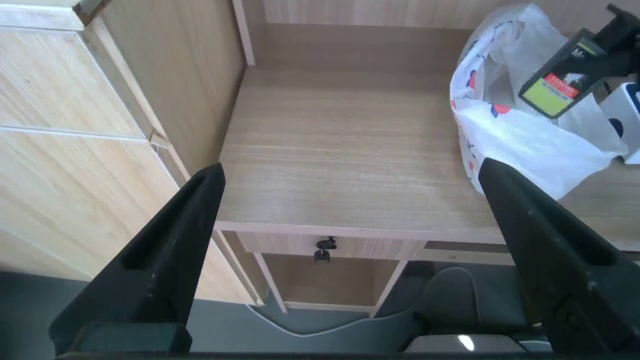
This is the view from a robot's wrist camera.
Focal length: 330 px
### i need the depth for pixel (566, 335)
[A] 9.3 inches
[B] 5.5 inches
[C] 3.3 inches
C

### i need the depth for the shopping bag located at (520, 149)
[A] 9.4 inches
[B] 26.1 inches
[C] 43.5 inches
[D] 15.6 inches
D

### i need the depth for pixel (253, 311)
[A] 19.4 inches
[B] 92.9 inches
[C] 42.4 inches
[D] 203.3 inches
C

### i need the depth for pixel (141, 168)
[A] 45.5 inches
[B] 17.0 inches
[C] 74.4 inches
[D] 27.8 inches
B

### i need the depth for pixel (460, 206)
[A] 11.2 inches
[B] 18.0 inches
B

